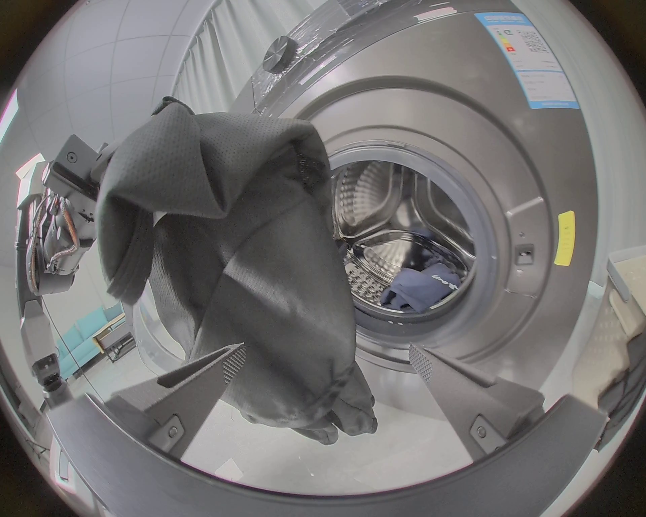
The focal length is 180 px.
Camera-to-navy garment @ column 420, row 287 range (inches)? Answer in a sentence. Its depth is about 13.9 inches.
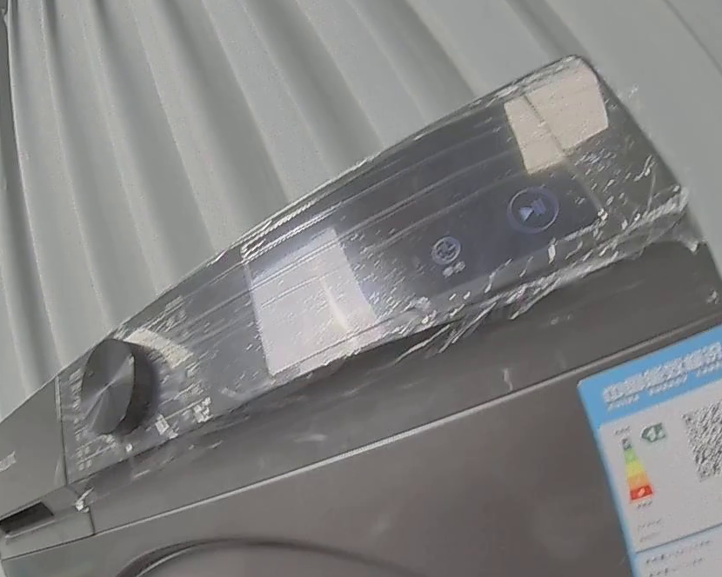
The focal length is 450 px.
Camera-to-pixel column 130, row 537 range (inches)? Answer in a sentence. Its depth is about 9.1 inches.
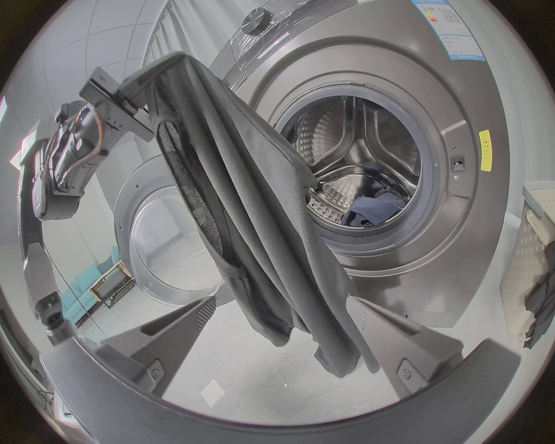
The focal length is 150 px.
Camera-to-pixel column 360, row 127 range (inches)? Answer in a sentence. Its depth is about 14.9 inches.
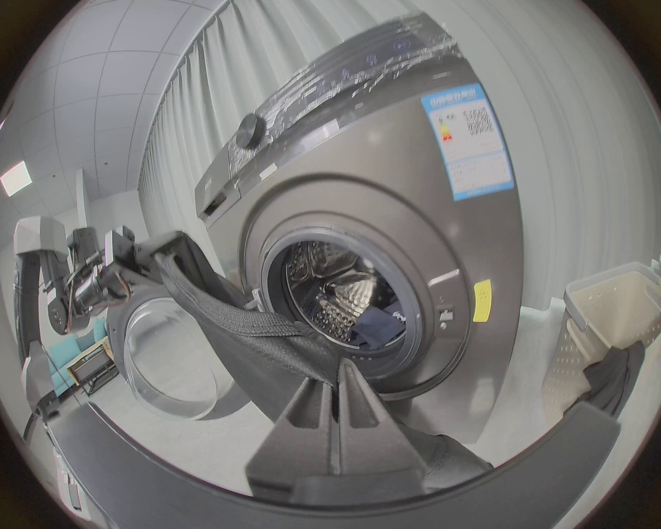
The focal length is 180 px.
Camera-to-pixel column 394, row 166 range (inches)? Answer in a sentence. Its depth is about 6.7 inches.
